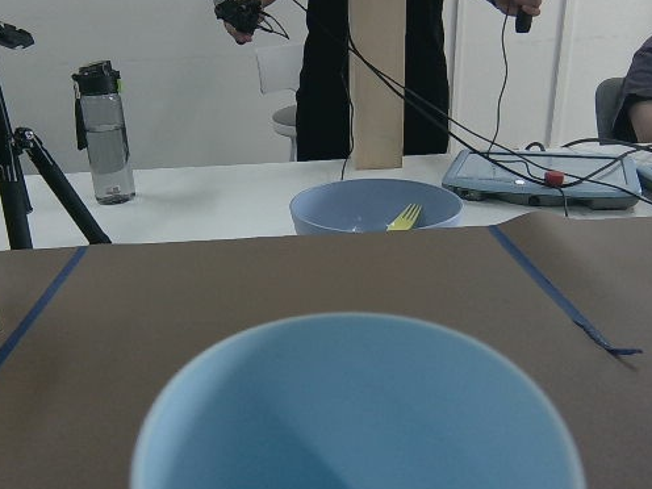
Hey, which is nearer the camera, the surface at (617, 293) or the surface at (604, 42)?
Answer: The surface at (617, 293).
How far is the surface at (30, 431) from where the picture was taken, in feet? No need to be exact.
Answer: 1 ft.
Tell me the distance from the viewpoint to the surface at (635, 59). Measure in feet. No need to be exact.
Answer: 5 ft.
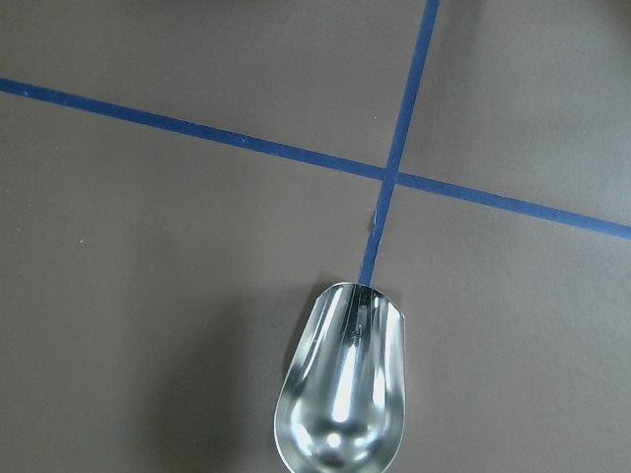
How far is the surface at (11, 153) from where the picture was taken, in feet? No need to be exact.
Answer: 1 ft.
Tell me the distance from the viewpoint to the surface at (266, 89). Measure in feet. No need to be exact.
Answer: 1 ft.
